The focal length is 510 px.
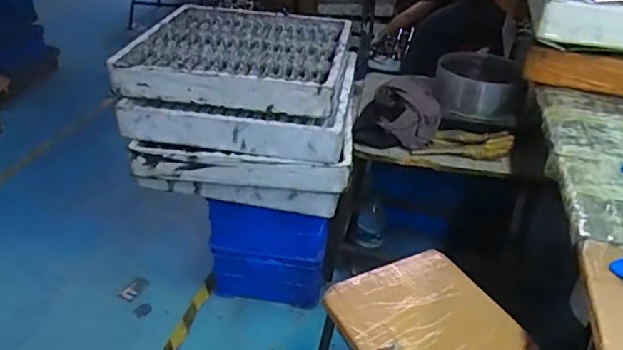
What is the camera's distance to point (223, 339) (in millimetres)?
1450

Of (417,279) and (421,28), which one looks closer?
(417,279)

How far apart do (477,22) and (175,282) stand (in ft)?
6.269

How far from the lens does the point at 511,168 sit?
128.0 cm

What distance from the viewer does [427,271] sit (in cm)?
97.4

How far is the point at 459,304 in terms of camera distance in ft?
2.963

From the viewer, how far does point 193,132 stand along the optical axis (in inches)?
46.39

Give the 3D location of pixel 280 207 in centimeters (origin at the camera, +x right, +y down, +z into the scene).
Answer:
(-7.8, 8.4, 129.0)

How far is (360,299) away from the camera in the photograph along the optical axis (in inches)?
35.01

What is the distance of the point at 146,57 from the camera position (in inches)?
52.49

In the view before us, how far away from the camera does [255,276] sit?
1533 mm

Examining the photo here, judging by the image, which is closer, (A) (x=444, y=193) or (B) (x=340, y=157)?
(B) (x=340, y=157)

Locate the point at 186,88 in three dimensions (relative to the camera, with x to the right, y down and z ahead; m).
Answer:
(-0.296, -0.204, 1.202)

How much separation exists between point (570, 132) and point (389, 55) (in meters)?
1.882

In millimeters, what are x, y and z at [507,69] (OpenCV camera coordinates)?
(570, -308, 1489)

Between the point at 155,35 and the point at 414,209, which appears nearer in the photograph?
the point at 155,35

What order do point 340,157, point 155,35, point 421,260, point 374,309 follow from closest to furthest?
point 374,309 → point 421,260 → point 340,157 → point 155,35

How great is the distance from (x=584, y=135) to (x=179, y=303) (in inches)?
46.67

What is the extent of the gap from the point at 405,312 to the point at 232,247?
735 mm

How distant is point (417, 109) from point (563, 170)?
1.546 ft

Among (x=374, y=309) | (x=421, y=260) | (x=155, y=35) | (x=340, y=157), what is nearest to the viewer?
(x=374, y=309)

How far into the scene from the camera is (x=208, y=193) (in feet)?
4.418

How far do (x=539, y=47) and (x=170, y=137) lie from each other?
906mm
